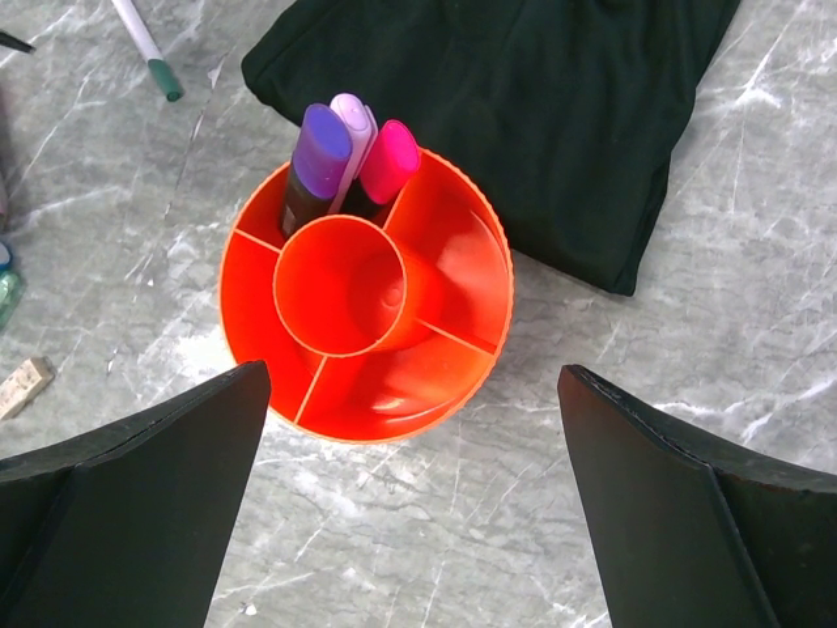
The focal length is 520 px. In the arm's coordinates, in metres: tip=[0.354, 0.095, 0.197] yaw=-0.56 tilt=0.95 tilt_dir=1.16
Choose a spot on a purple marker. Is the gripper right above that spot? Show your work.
Purple marker: pixel (314, 164)
Where the gripper would land: (474, 358)
Gap right in the image ≈ -0.051 m
Gap up in the image ≈ 0.081 m
Image right, in the arm's axes = (cos(yaw), sin(yaw)) = (cos(-0.56), sin(-0.56)) = (0.847, -0.531)
Image up, in the arm's axes = (-sin(yaw), cos(yaw)) = (0.531, 0.847)
Move = gap right × image right + gap up × image up = -0.051 × (0.847, -0.531) + 0.081 × (0.531, 0.847) = (0.000, 0.096) m
New position = tip + move = (0.354, 0.095) + (0.000, 0.096) = (0.354, 0.191) m
Distance to move = √(0.000² + 0.096²) = 0.096 m
Lined up (within 0.02 m)? 0.096 ≥ 0.02, so no
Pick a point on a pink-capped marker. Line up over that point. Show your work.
Pink-capped marker: pixel (389, 157)
Where the gripper would land: (474, 358)
Gap right in the image ≈ -0.028 m
Gap up in the image ≈ 0.091 m
Image right, in the arm's axes = (cos(yaw), sin(yaw)) = (cos(-0.56), sin(-0.56)) = (0.847, -0.531)
Image up, in the arm's axes = (-sin(yaw), cos(yaw)) = (0.531, 0.847)
Move = gap right × image right + gap up × image up = -0.028 × (0.847, -0.531) + 0.091 × (0.531, 0.847) = (0.025, 0.092) m
New position = tip + move = (0.354, 0.095) + (0.025, 0.092) = (0.379, 0.187) m
Distance to move = √(0.025² + 0.092²) = 0.095 m
Already lined up (within 0.02 m)? 0.095 ≥ 0.02, so no
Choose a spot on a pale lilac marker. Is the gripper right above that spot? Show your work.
Pale lilac marker: pixel (351, 124)
Where the gripper would land: (474, 358)
Gap right in the image ≈ -0.038 m
Gap up in the image ≈ 0.099 m
Image right, in the arm's axes = (cos(yaw), sin(yaw)) = (cos(-0.56), sin(-0.56)) = (0.847, -0.531)
Image up, in the arm's axes = (-sin(yaw), cos(yaw)) = (0.531, 0.847)
Move = gap right × image right + gap up × image up = -0.038 × (0.847, -0.531) + 0.099 × (0.531, 0.847) = (0.020, 0.104) m
New position = tip + move = (0.354, 0.095) + (0.020, 0.104) = (0.374, 0.199) m
Distance to move = √(0.020² + 0.104²) = 0.106 m
Lined up (within 0.02 m)? 0.106 ≥ 0.02, so no
